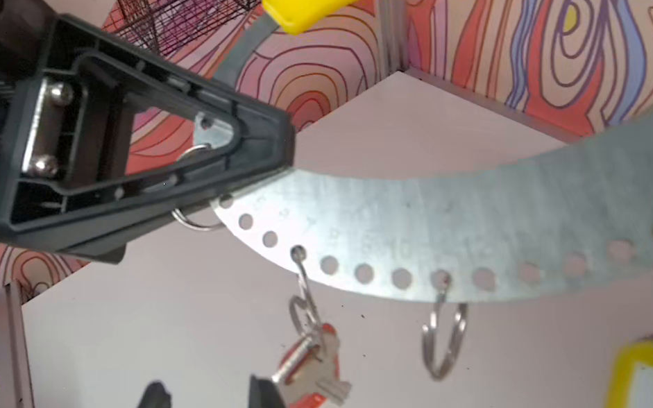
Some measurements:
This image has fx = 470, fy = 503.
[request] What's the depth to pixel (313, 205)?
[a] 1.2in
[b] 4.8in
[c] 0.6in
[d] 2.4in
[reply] b
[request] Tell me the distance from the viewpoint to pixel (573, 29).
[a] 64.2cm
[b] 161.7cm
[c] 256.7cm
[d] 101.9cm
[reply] a
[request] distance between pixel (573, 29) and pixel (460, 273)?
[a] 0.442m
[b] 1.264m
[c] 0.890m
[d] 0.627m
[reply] d
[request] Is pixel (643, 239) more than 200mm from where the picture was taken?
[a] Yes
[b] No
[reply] b
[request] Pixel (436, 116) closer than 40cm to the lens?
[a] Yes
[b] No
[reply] b
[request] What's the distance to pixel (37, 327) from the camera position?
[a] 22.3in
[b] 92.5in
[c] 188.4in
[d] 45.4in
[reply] a
